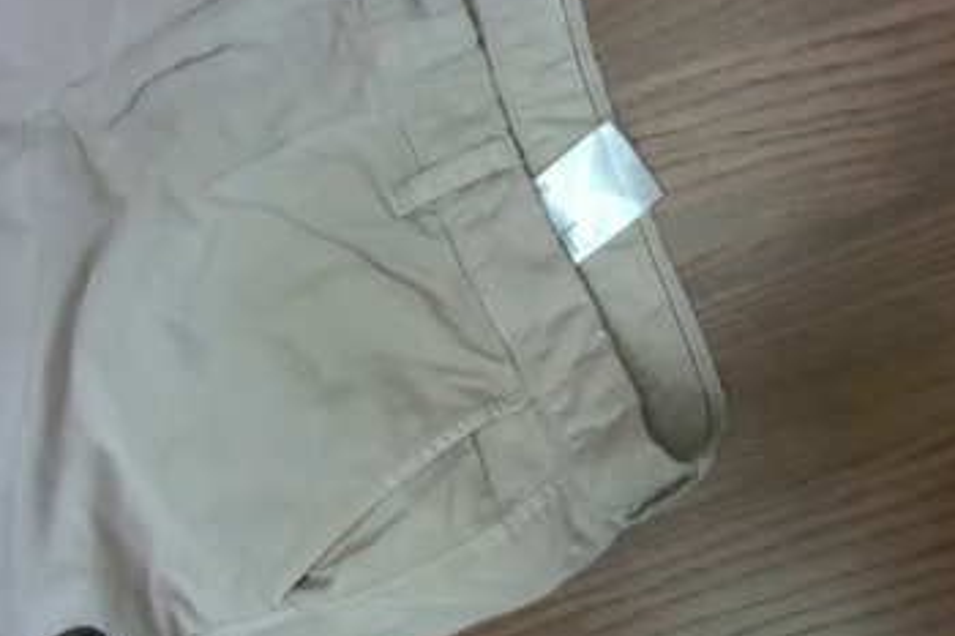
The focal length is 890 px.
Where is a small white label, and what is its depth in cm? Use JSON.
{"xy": [596, 184], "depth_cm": 35.4}
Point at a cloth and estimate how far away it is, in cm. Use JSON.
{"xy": [159, 364], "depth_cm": 40.3}
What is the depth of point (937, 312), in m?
0.334
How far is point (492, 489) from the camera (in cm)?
36.2
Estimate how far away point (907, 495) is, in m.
0.344
